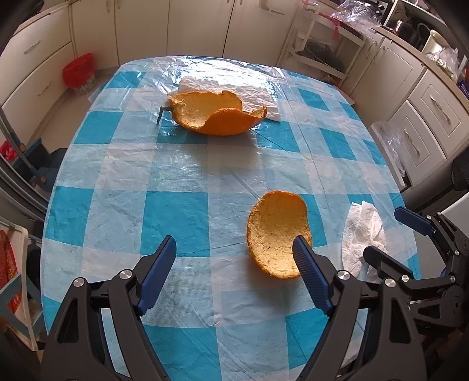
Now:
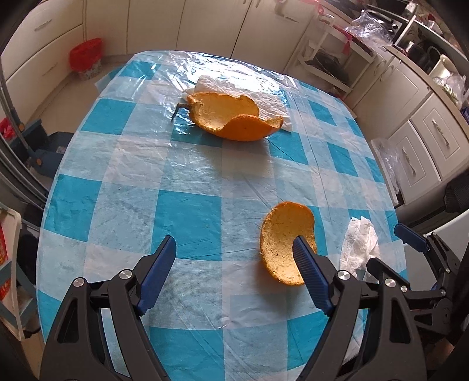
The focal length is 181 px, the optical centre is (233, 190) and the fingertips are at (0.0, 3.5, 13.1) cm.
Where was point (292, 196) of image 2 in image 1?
[284, 186]
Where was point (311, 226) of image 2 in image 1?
[303, 215]
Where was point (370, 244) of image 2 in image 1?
[373, 230]
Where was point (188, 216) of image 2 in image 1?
[175, 214]
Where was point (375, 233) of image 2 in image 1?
[379, 217]
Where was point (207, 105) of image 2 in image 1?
[190, 105]
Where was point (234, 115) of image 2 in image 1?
[215, 110]
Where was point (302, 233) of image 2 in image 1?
[296, 223]
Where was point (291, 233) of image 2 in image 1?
[283, 223]
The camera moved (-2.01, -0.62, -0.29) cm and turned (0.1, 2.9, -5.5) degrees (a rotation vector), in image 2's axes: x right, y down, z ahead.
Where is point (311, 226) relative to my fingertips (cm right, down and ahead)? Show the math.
In image 1: (303, 215)
Lens distortion: too large to triangulate
Depth by eye ≈ 15.2 cm
Right of the camera ≈ 7.1 cm
Down from the camera ≈ 3.3 cm
Offset = (right, down, depth) − fingertips = (7.1, 3.3, 15.2) − (0.0, 3.5, 13.1) = (7.1, -0.2, 2.1) cm
Would closing now pinch that exact spot? no
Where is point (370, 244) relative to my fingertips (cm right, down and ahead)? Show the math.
In image 1: (373, 230)
Lens distortion: too large to triangulate
Depth by eye ≈ 16.3 cm
Right of the camera ≈ 16.4 cm
Down from the camera ≈ 6.5 cm
Offset = (right, down, depth) − fingertips = (16.4, 6.5, 16.3) − (0.0, 3.5, 13.1) = (16.4, 3.0, 3.2) cm
Would closing now pinch that exact spot? no
